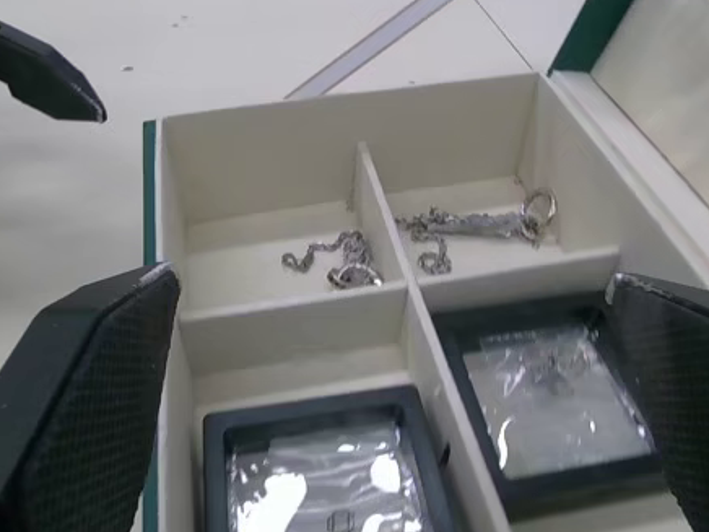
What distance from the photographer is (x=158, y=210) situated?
0.204 metres

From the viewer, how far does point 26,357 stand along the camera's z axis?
0.067 meters

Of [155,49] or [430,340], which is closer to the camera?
[430,340]

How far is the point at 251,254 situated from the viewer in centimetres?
26.8

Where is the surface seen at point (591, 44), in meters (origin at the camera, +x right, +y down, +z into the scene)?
(0.100, -0.094, 0.266)

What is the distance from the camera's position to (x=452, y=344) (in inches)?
8.84

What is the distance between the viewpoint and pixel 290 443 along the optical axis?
0.663ft

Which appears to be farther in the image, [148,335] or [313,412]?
[313,412]

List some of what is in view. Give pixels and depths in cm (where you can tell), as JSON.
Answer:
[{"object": "open jewelry box", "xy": [293, 326], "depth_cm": 21.9}, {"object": "short chain", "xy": [353, 252]}]

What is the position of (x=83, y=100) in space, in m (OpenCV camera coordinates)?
(-0.097, -0.059, 0.224)

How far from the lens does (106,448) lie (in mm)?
72

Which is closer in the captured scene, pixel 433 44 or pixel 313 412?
pixel 313 412

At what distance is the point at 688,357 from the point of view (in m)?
0.083

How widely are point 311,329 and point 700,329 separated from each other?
0.155 meters

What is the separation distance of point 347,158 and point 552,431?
0.439ft

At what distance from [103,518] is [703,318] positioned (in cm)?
7.5

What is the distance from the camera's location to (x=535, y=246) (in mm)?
271

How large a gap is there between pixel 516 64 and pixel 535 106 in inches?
5.29
